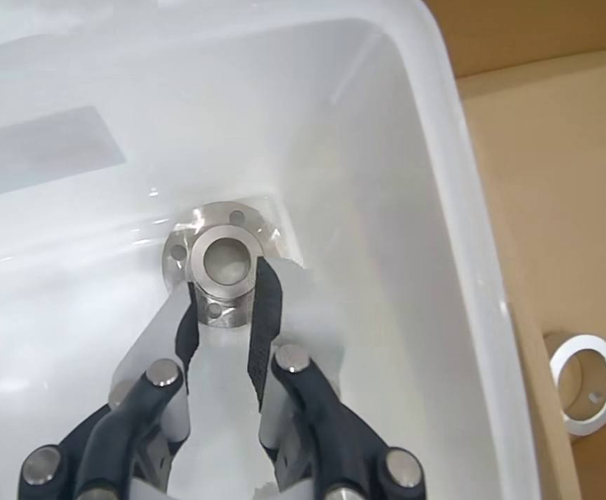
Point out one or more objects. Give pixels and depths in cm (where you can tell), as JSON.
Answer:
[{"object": "ring", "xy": [584, 381]}, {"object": "cardboard box", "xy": [570, 108], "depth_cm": 22.1}, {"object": "metal flange", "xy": [219, 255], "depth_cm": 13.9}, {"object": "bin", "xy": [429, 38]}]

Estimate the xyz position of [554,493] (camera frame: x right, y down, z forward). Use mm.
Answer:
(79, 76, 109)

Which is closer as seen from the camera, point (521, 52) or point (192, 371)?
point (192, 371)

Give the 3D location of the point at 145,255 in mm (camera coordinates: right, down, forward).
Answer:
(-75, 4, 149)

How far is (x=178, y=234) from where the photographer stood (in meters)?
0.143

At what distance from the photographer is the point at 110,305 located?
0.143 metres

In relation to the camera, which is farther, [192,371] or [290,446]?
[192,371]

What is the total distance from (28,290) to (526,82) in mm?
293

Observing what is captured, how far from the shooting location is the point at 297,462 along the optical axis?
0.072 m

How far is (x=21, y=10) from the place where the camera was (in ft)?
0.479

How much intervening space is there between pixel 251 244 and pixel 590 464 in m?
0.189

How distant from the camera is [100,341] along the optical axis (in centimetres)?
14.0

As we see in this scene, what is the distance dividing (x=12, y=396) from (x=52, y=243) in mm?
74

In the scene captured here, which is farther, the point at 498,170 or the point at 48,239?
the point at 498,170

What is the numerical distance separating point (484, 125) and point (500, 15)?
60 millimetres

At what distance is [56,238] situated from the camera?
139 mm

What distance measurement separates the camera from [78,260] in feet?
0.463

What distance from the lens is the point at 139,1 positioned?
0.531 feet
